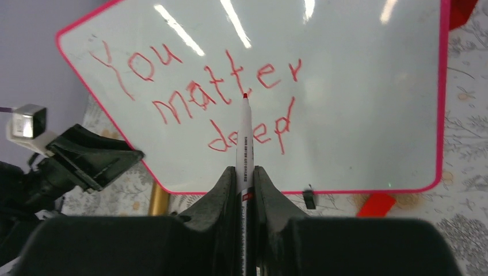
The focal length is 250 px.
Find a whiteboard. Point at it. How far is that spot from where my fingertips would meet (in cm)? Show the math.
Where the fingertips would meet: at (245, 171), depth ~ 14.9 cm
Whiteboard: at (334, 61), depth ~ 22.6 cm
Ahead = object depth - fingertip depth = 22.6 - 14.9 = 7.7 cm
Right of the fingertips ~ 8.1 cm
Down from the fingertips ~ -9.1 cm
Total distance = sqrt(ahead**2 + right**2 + down**2) = sqrt(7.7**2 + 8.1**2 + (-9.1)**2) = 14.4 cm
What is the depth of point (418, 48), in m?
0.199
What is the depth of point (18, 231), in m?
0.376
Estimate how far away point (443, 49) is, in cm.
19.4
